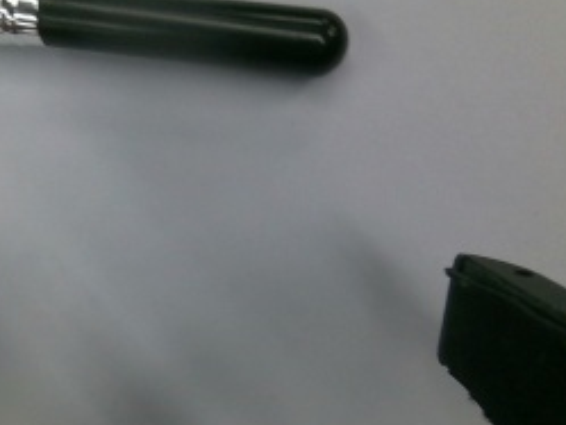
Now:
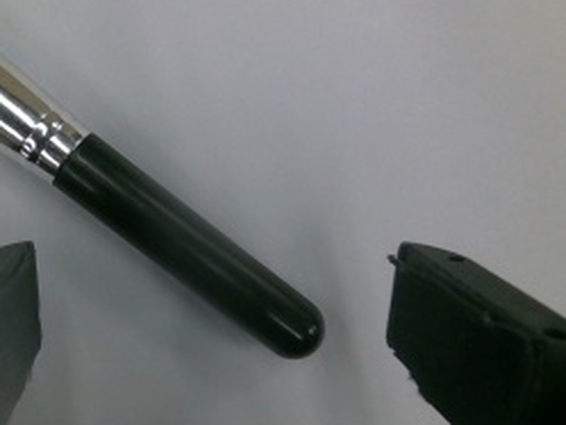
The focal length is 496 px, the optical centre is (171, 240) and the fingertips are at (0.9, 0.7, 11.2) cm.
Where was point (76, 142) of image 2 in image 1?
out of view
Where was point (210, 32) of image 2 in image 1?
out of view
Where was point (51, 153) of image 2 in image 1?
[24, 12]
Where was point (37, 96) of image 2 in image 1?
out of view
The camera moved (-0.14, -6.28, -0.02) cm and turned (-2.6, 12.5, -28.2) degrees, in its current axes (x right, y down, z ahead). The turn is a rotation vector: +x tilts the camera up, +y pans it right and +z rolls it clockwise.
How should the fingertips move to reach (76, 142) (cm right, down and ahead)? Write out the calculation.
In image 1: out of view, so can't triangulate
Depth ≈ 11.9 cm
Right of the camera = (x - centre x) · depth / focal length = (76 - 171) · 11.9 / 496 = -2.3 cm
Down from the camera = (y - centre y) · depth / focal length = (142 - 240) · 11.9 / 496 = -2.4 cm
Offset = (right, down, depth) - fingertips = (-2.3, -2.4, 11.9) - (0.9, 0.7, 11.2) = (-3.2, -3.1, 0.7) cm
If I closed now, would that point be between the fingertips? no
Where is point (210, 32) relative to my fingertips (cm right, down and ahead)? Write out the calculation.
In image 1: out of view, so can't triangulate
Depth ≈ 13.1 cm
Right of the camera = (x - centre x) · depth / focal length = (210 - 171) · 13.1 / 496 = 1.0 cm
Down from the camera = (y - centre y) · depth / focal length = (32 - 240) · 13.1 / 496 = -5.5 cm
Offset = (right, down, depth) - fingertips = (1.0, -5.5, 13.1) - (0.9, 0.7, 11.2) = (0.1, -6.2, 1.9) cm
If I closed now, would that point be between the fingertips? no
